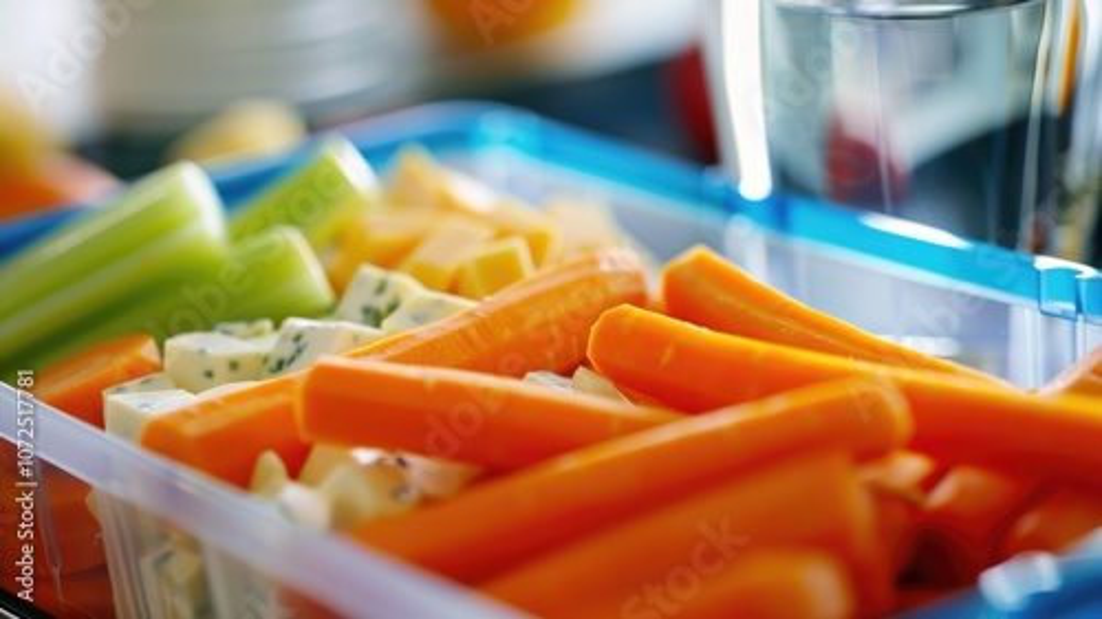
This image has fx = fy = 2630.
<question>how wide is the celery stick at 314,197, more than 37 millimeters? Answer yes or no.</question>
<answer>No.</answer>
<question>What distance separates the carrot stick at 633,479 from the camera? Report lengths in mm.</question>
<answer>359</answer>
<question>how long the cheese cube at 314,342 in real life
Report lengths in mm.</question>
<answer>19</answer>
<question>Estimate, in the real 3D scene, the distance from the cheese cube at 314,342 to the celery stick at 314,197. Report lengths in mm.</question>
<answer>85</answer>
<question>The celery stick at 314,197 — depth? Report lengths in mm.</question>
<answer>504</answer>
